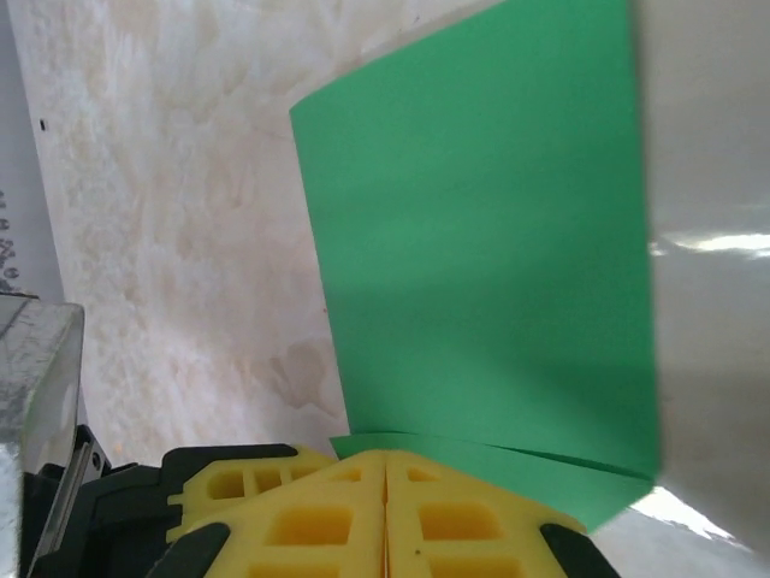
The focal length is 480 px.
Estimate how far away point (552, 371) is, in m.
0.103
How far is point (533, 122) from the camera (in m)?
0.097
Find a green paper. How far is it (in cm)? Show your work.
Pixel: (472, 161)
Edge pixels: (459, 24), (486, 444)
Size in pixels = sqrt((486 - 459)^2 + (444 - 24)^2) = 421 px
True size ≈ 10.0 cm
Distance from the camera = focal length * true size / size in pixels = 480 * 10.0 / 421 = 11.4 cm
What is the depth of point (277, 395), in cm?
19.7
